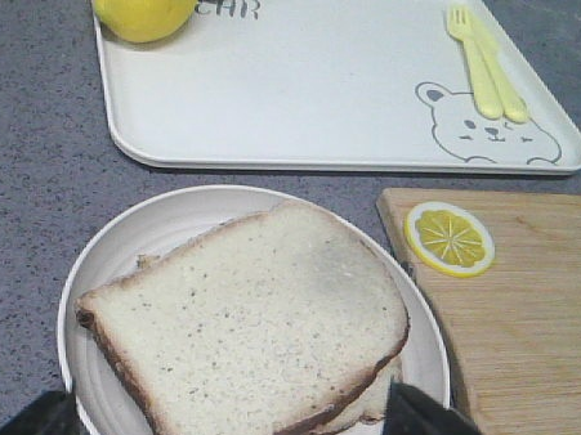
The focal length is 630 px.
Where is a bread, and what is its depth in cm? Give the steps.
Location: (245, 337)
Edges: (197, 238), (315, 425)
Size in the image = √((315 - 197)² + (425 - 238)²) = 221 px
Actual size ≈ 10.5 cm
Distance from the camera = focal length · actual size / size in the image = 630 · 10.5 / 221 = 29.9 cm
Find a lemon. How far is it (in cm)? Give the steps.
Location: (451, 241)
Edges: (406, 217), (492, 260)
Size in the image = √((492 - 406)² + (260 - 217)²) = 96 px
Actual size ≈ 6.1 cm
Distance from the camera = focal length · actual size / size in the image = 630 · 6.1 / 96 = 40.0 cm
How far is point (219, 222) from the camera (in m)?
0.375
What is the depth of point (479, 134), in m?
0.505
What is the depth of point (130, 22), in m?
0.444
